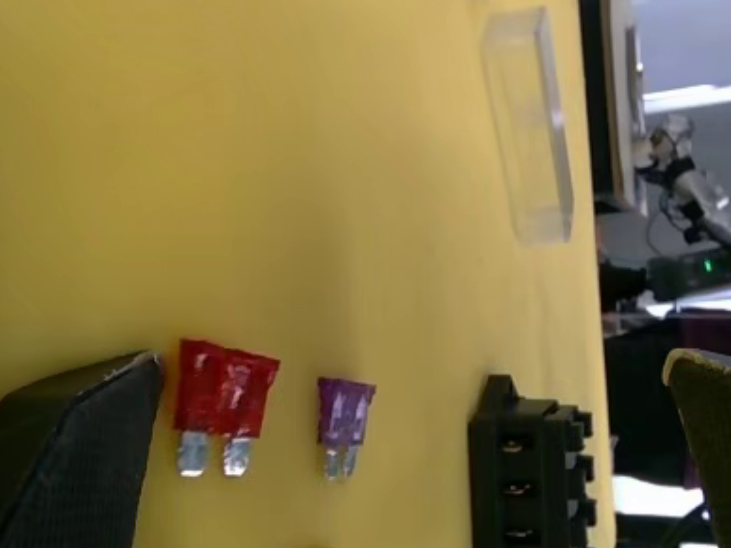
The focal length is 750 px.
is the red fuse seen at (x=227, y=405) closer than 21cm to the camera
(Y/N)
Y.
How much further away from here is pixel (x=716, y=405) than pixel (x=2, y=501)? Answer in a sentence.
The depth of pixel (x=716, y=405) exceeds that of pixel (x=2, y=501) by 3.0cm.
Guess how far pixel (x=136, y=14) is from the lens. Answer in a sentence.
The photo places pixel (x=136, y=14) at a depth of 10.8cm.
